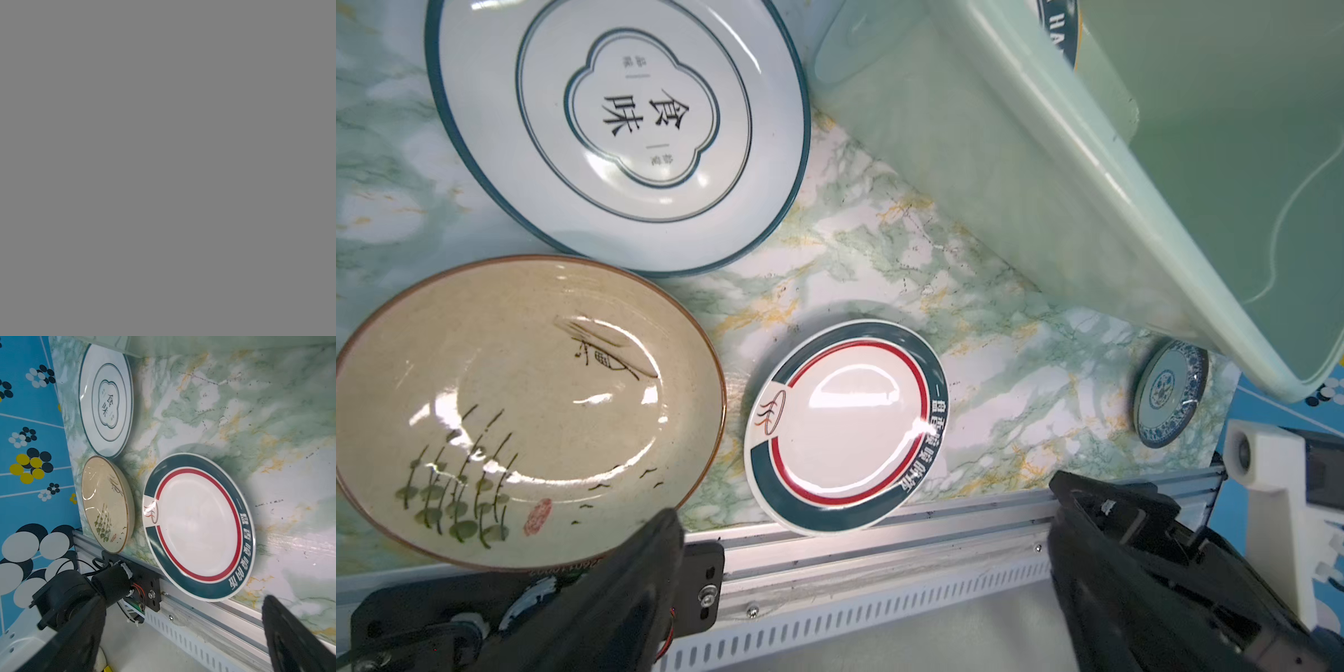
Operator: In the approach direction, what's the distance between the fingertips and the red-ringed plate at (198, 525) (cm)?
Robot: Something like 14.8 cm.
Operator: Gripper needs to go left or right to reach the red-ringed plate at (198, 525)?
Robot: The answer is right.
